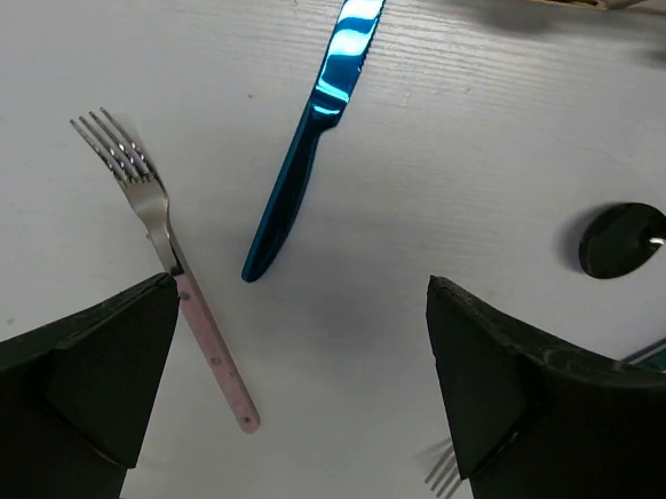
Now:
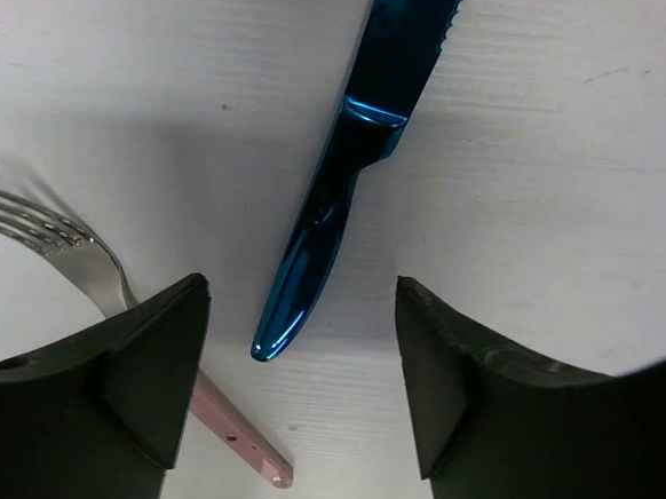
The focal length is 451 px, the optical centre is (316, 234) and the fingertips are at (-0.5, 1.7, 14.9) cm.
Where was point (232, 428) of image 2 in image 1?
[217, 349]
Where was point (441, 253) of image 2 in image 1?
[369, 201]
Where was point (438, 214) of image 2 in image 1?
[367, 171]
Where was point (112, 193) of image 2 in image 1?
[175, 145]
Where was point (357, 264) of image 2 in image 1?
[318, 208]
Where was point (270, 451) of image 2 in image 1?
[243, 386]
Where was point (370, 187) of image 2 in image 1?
[327, 151]
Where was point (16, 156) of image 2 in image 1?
[127, 113]
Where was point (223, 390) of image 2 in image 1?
[213, 311]
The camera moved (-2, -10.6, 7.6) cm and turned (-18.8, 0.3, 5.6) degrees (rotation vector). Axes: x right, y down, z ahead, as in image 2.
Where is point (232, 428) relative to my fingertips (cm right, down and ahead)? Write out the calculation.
Same point in image 1: (217, 349)
Lens distortion: small
With the camera's turn undone = (217, 349) rotated by (18.8, -0.3, -5.6) degrees = (222, 208)
Shift in y = 208 − 428 = -220 px
Pixels from centre = 208 − 234 = -26 px
Depth = (focal length × move down − pixels from centre × move ahead) / shift = (451 × (-10.6) − (-26) × 7.6) / (-220) = (-4780.6 − (-197.6)) / (-220) = -4583 / (-220) = 20.8 cm
Right of the camera = (x − centre x) × depth / focal length = (232 − 316) × 20.8 / 451 = -3.9 cm
Down from the camera = (y − centre y) × depth / focal length = (428 − 234) × 20.8 / 451 = 8.9 cm
From the fingertips = (right, down, depth) − fingertips = (-3.9, 8.9, 20.8) − (-0.5, 1.7, 14.9) = (-3.4, 7.2, 5.9) cm
Would the fingertips close on that exact spot? no
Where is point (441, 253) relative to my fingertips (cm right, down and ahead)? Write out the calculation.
Same point in image 1: (369, 201)
Lens distortion: small
With the camera's turn undone = (369, 201) rotated by (18.8, -0.3, -5.6) degrees = (360, 37)
Shift in y = 37 − 253 = -216 px
Pixels from centre = 37 − 234 = -197 px
Depth = (focal length × move down − pixels from centre × move ahead) / shift = (451 × (-10.6) − (-197) × 7.6) / (-216) = (-4780.6 − (-1497.2)) / (-216) = -3283.4 / (-216) = 15.2 cm
Right of the camera = (x − centre x) × depth / focal length = (441 − 316) × 15.2 / 451 = 4.2 cm
Down from the camera = (y − centre y) × depth / focal length = (253 − 234) × 15.2 / 451 = 0.6 cm
From the fingertips = (right, down, depth) − fingertips = (4.2, 0.6, 15.2) − (-0.5, 1.7, 14.9) = (4.7, -1.1, 0.3) cm
Would the fingertips close on that exact spot? maybe
